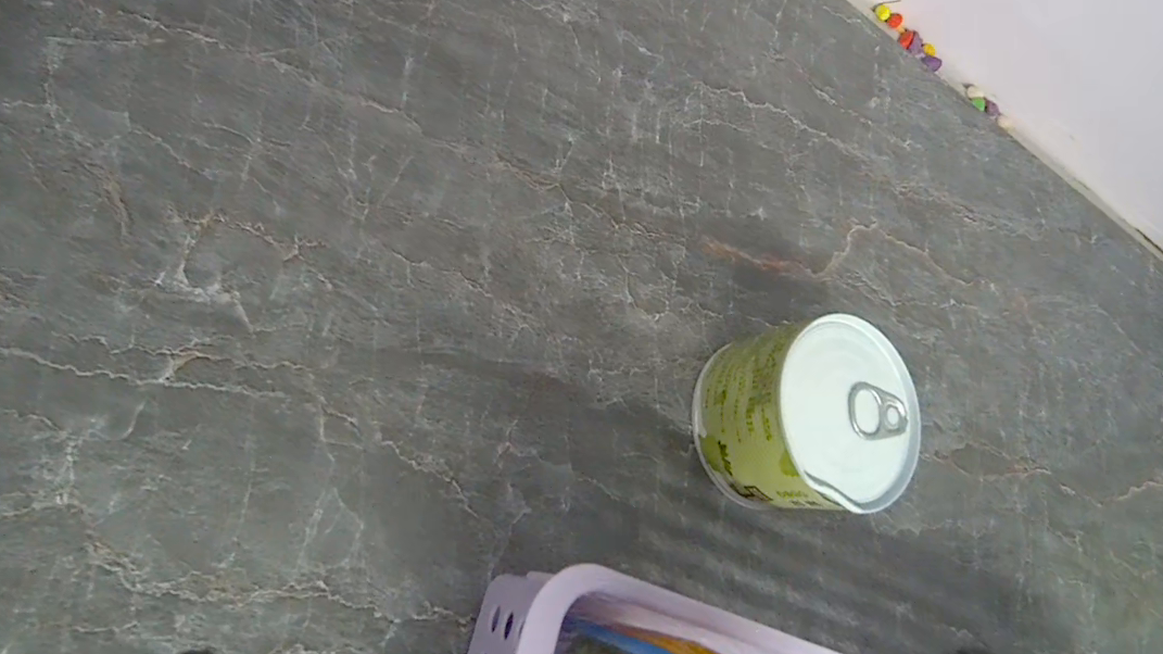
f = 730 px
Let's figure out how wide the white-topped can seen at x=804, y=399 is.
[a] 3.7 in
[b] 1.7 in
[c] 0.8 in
a
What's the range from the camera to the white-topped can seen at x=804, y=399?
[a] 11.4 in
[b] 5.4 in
a
